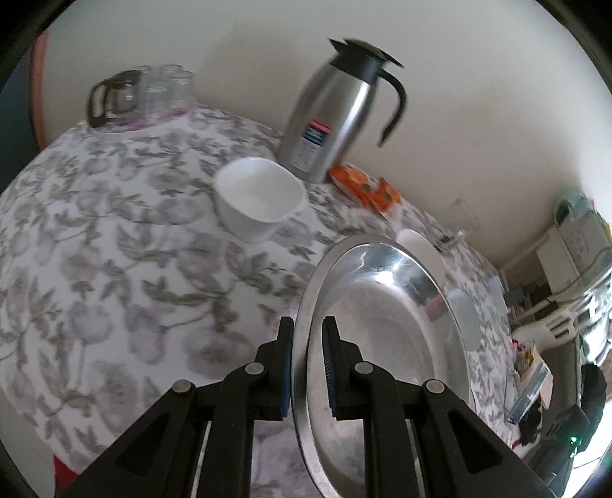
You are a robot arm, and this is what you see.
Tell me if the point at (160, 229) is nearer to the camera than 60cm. yes
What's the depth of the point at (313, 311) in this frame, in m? Close to 0.113m.
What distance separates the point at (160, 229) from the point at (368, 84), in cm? They're about 36.9cm apart.
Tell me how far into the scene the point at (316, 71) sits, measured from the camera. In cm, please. Roughly 38.1cm from the viewpoint.
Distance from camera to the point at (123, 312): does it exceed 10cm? yes
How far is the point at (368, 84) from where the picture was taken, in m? About 0.277m.
